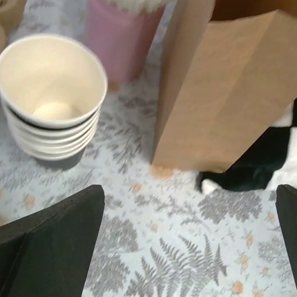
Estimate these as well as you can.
[request] Measure the desk at [129, 188] to the pink holder at [119, 42], straight line. I need it in meters.
[reply] ~0.21m
[request] Give me the depth of the spot at pixel [85, 155]. I need it in meters.
[reply] ~0.46m
[request] How far off is the pink holder at [119, 42] from whoever took this picture in meters?
[reply] ~0.42m
[request] The spot at pixel [103, 77] from the spot at pixel [152, 34], distance in meters?
[reply] ~0.17m
